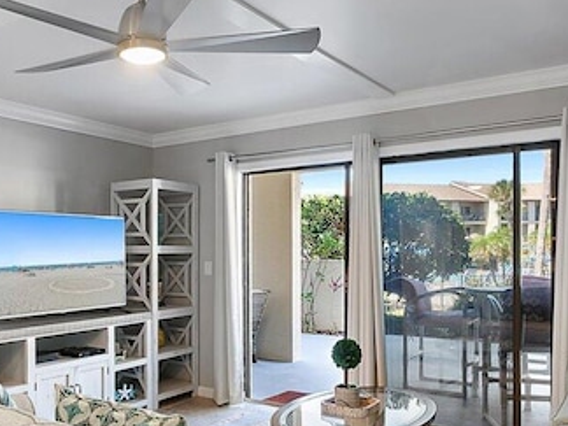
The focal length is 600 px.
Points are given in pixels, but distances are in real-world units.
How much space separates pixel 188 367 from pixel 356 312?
178 cm

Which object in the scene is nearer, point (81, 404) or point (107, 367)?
point (81, 404)

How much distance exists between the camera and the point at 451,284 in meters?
4.31

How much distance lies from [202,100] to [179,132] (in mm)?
1084

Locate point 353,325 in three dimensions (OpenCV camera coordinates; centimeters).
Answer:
(48, 81, 431)

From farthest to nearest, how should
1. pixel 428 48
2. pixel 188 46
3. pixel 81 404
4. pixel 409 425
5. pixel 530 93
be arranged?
pixel 530 93, pixel 428 48, pixel 409 425, pixel 188 46, pixel 81 404

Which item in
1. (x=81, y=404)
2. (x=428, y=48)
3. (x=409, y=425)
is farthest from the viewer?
(x=428, y=48)

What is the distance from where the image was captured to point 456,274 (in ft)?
14.1

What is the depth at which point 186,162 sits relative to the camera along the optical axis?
17.5ft

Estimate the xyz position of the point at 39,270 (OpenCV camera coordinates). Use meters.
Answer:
(-1.70, 0.40, 3.98)

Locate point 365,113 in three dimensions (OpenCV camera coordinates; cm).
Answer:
(58, -72, 445)

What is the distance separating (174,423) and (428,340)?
323 cm

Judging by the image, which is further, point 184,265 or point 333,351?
point 184,265

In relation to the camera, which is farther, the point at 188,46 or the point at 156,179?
the point at 156,179

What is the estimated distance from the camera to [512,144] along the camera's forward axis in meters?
4.10

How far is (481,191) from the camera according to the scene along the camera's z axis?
4.23 metres

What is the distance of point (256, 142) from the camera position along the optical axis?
16.3 ft

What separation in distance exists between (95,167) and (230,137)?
1166 mm

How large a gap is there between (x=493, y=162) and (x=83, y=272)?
2996 mm

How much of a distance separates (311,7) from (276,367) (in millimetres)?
4916

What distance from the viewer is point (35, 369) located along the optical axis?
3.75 meters

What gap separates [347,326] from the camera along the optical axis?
433 cm

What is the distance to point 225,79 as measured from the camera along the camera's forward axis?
12.4 feet
